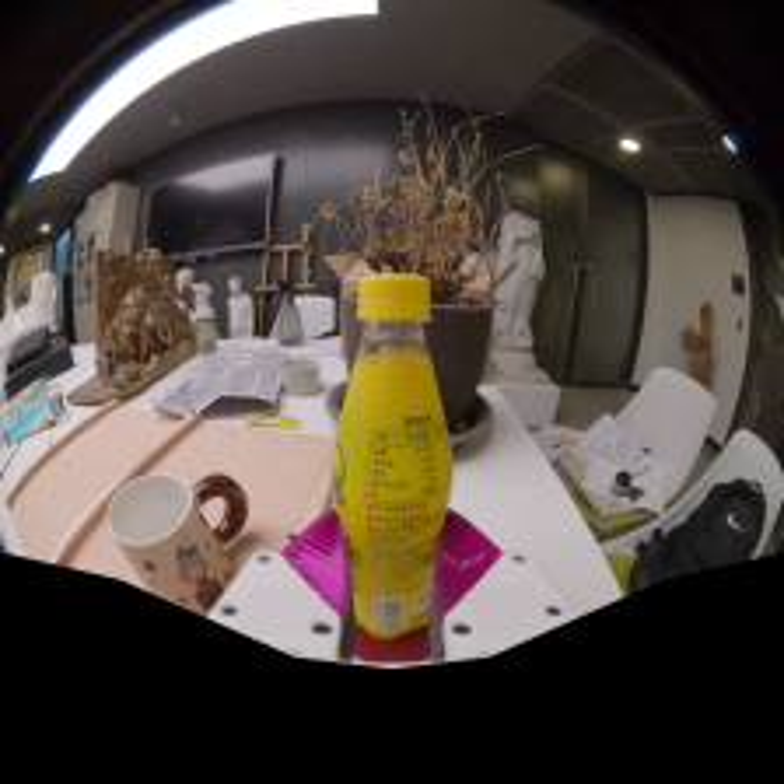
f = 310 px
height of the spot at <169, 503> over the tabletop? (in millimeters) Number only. 65
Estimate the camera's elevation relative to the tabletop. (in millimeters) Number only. 242
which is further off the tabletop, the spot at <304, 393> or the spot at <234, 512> spot at <234, 512>
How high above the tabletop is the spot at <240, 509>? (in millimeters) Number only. 41
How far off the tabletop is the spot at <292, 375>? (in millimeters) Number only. 39
